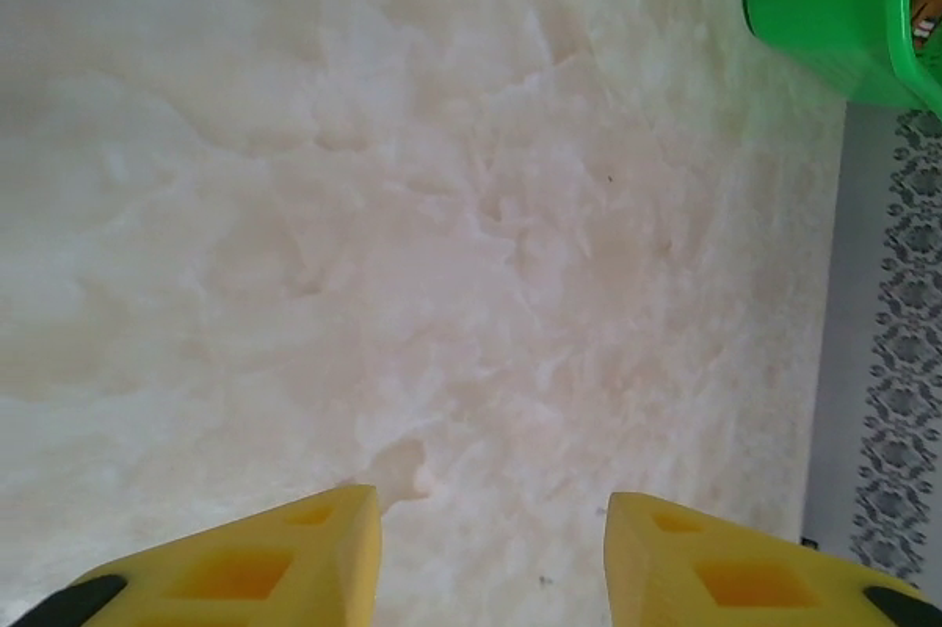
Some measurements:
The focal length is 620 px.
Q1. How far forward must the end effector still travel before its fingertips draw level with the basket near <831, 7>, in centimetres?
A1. 32.8 centimetres

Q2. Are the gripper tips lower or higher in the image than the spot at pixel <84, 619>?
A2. higher

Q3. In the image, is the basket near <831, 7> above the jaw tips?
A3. yes

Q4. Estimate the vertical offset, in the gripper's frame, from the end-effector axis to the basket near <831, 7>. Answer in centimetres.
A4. 6.6 centimetres up

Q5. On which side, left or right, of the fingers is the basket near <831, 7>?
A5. right

